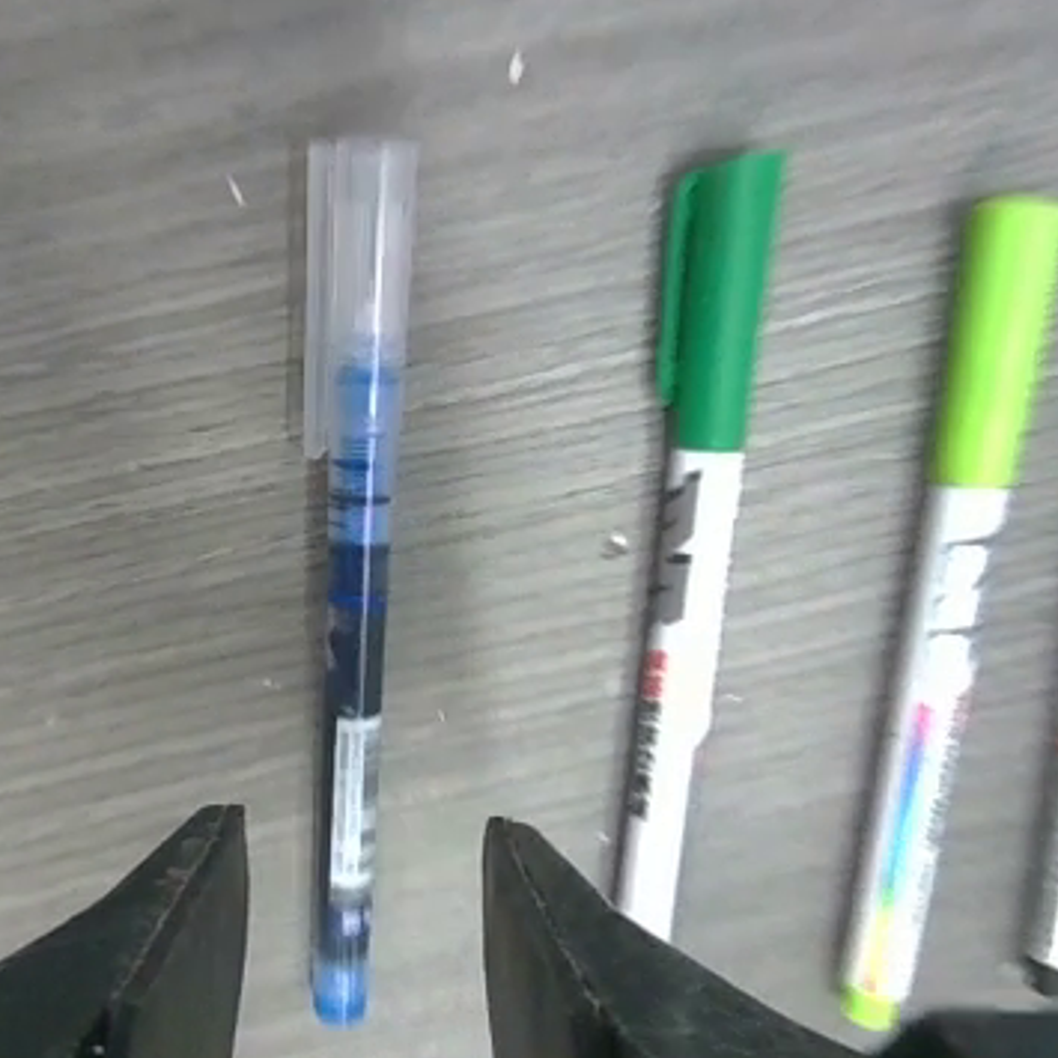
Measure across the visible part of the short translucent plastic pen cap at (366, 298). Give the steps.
True span: about 1.4 cm
Opposite edges: (308, 297), (407, 299)
Apparent span = sqrt((407 - 308)^2 + (299 - 297)^2) = 99 px
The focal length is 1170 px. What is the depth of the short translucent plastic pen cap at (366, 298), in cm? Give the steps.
Depth = focal length * true span / apparent span = 1170 * 1.4 / 99 = 16.5 cm
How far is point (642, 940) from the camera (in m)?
0.100
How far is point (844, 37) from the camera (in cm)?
16.4
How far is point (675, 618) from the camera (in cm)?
18.3
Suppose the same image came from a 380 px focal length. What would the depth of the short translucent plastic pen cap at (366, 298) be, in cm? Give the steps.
Depth = focal length * true span / apparent span = 380 * 1.4 / 99 = 5.4 cm
